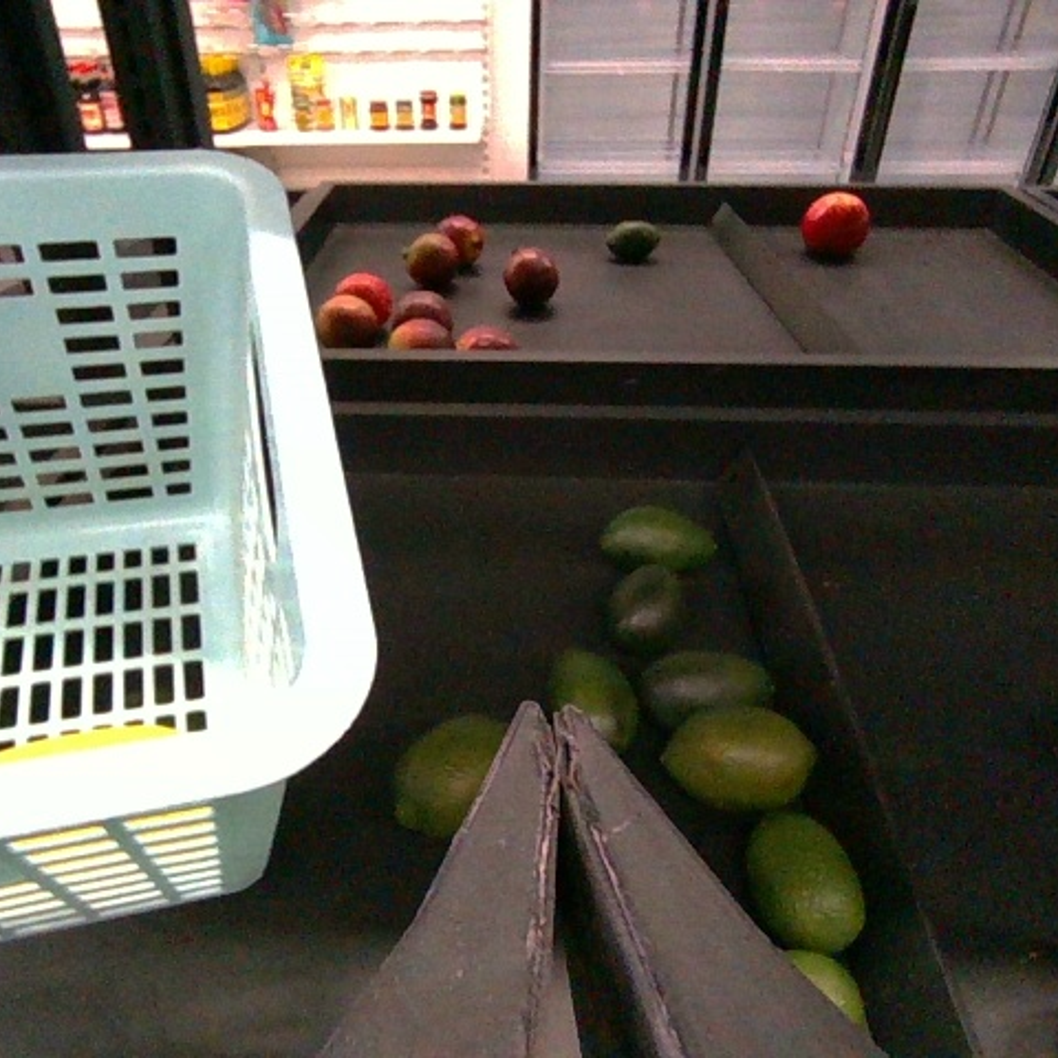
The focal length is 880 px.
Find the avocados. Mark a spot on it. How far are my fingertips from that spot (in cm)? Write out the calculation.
Where the fingertips would meet: at (546, 736), depth ≈ 10.0 cm
Avocados: at (735, 757), depth ≈ 53.0 cm
Forward = object depth - fingertip depth = 53.0 - 10.0 = 43.0 cm
Right of the fingertips ≈ 14.8 cm
Down from the fingertips ≈ 10.9 cm
Distance = sqrt(forward^2 + right^2 + down^2) = sqrt(43.0^2 + 14.8^2 + 10.9^2) = 46.8 cm
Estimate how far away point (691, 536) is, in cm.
73.0
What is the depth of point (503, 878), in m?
0.071
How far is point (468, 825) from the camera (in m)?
0.078
